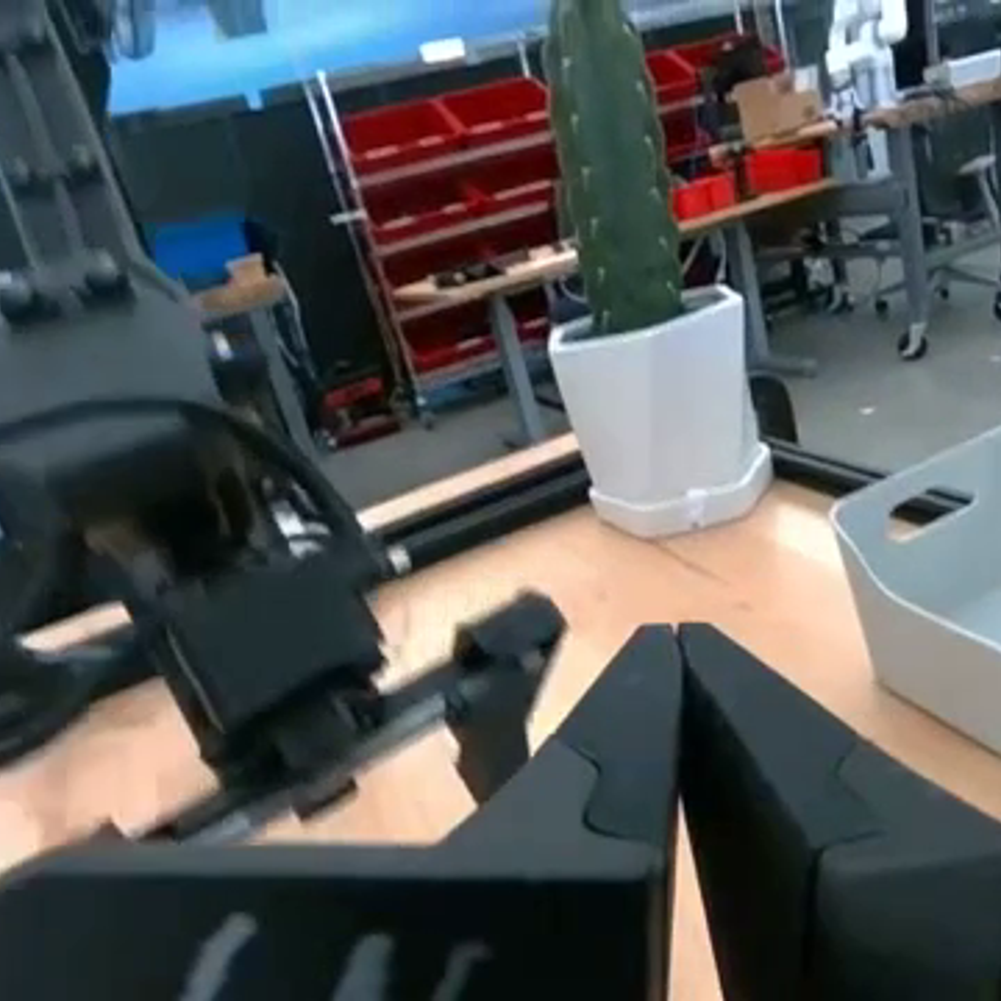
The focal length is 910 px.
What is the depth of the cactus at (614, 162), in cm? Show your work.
True size: about 6.5 cm
Opposite edges: (560, 171), (664, 155)
Size in pixels = sqrt((664 - 560)^2 + (171 - 155)^2) = 105 px
Distance = focal length * true size / size in pixels = 910 * 6.5 / 105 = 56.3 cm
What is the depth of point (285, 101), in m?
3.633
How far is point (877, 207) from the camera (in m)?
3.516
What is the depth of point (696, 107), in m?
3.536
